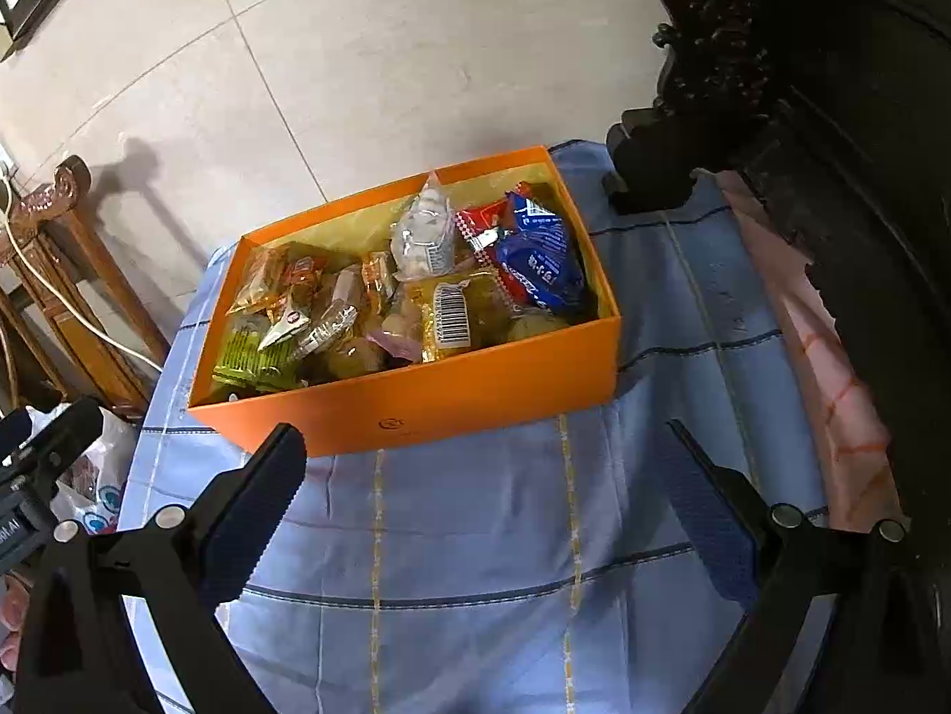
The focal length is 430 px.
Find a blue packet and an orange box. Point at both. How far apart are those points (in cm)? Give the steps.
Blue packet: at (539, 254), depth: about 31.0 cm
Orange box: at (558, 371), depth: about 28.6 cm
Difference in the image plane: about 8.2 cm
Depth difference = 31.0 - 28.6 = 2.4 cm
Straight-line distance = sqrt(difference in the image plane^2 + depth difference^2) = sqrt(8.2^2 + 2.4^2) = 8.5 cm
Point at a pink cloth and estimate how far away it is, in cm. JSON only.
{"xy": [839, 400], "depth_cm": 27.2}
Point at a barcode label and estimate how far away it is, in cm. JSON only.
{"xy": [449, 308], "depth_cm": 28.9}
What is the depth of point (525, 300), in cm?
32.5
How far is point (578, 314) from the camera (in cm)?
32.2
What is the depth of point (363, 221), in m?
0.429
